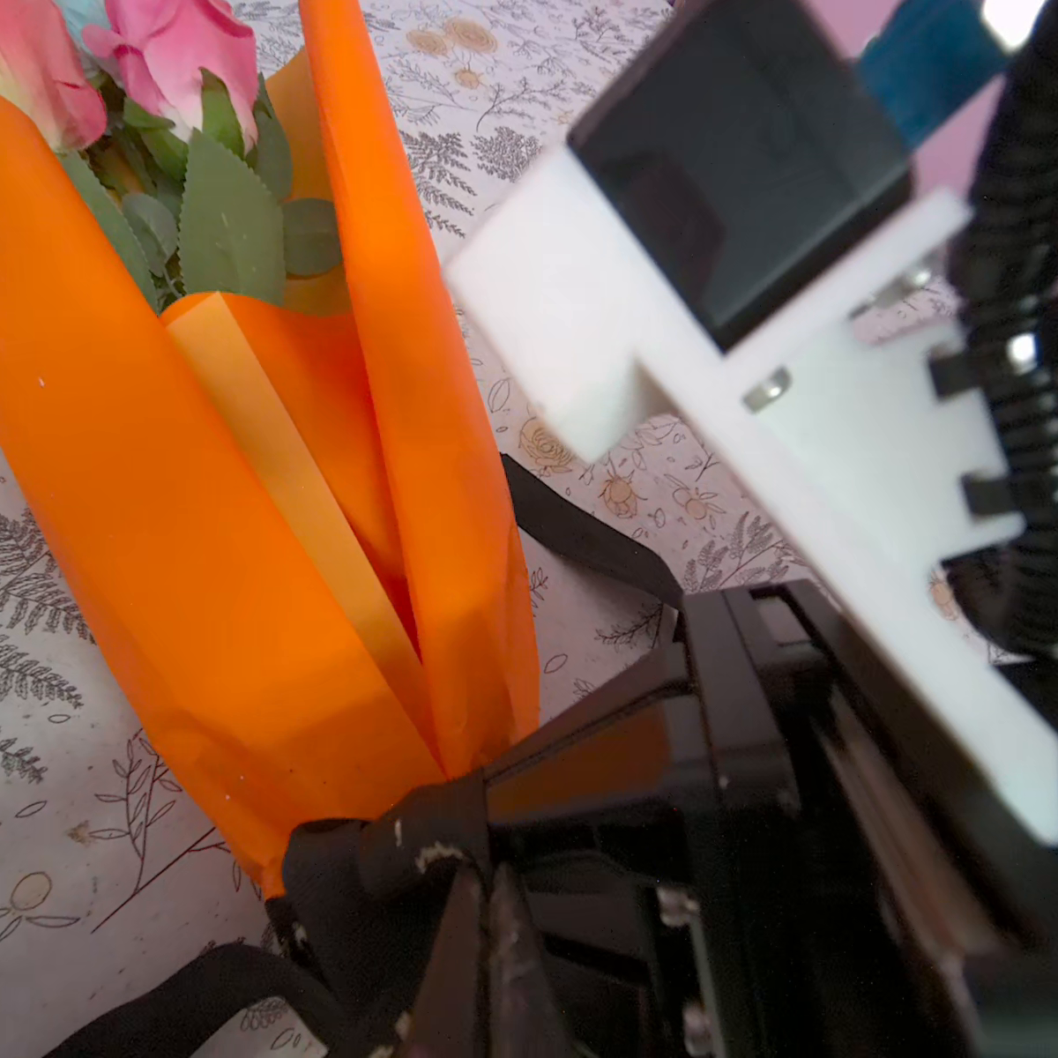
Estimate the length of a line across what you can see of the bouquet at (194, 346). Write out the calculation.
True span ≈ 13.8 cm
Opposite edges: (19, 483), (411, 178)
Span in the image = √((411 − 19)² + (483 − 178)²) = 497 px
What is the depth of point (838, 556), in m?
0.07
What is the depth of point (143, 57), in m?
0.20
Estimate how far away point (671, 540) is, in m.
0.26
